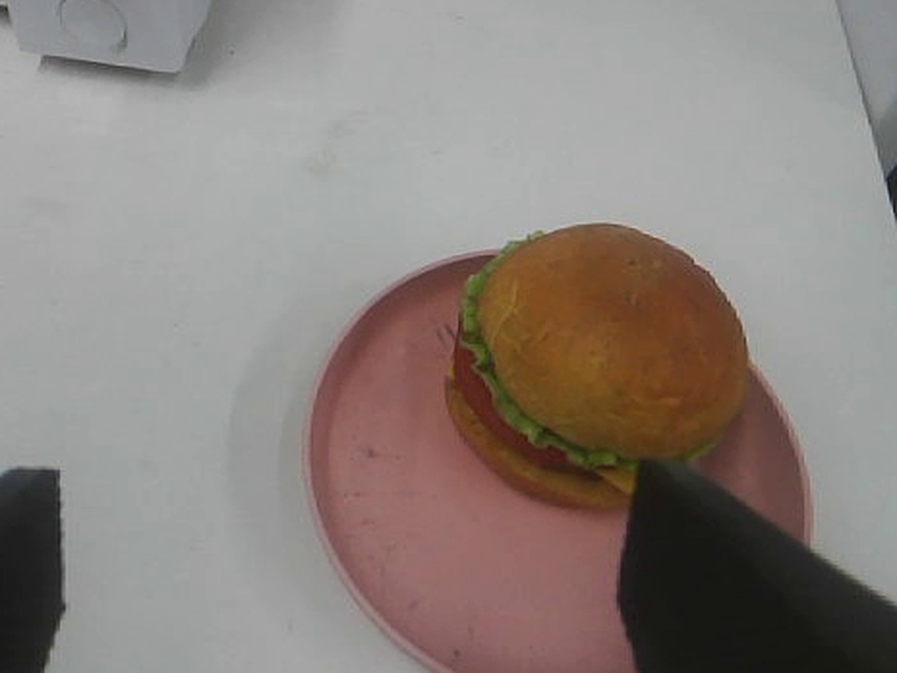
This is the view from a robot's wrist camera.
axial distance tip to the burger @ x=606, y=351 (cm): 21.8
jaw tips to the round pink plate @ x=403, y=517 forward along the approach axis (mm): 249
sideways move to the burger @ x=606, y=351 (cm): right by 10.0
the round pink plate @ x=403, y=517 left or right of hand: right
